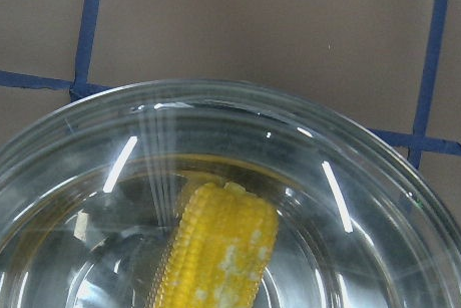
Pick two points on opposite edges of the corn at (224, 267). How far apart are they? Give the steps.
True span: about 5.1 cm
Endpoints: (170, 248), (260, 281)
Apparent span = sqrt((260 - 170)^2 + (281 - 248)^2) = 96 px
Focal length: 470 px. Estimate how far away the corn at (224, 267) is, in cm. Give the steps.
Distance = focal length * true span / apparent span = 470 * 5.1 / 96 = 25.0 cm
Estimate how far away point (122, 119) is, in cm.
19.2
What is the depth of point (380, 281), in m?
0.21
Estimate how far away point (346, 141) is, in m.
0.19
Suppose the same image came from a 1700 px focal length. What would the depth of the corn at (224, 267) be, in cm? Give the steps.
Distance = focal length * true span / apparent span = 1700 * 5.1 / 96 = 90.3 cm
